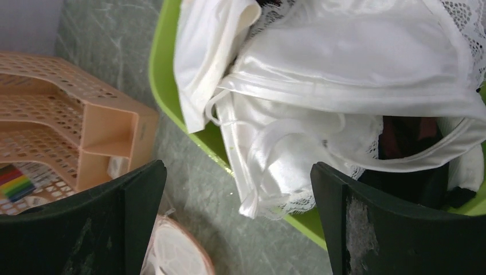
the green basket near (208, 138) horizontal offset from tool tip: 41 mm to the left
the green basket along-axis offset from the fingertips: 104 mm
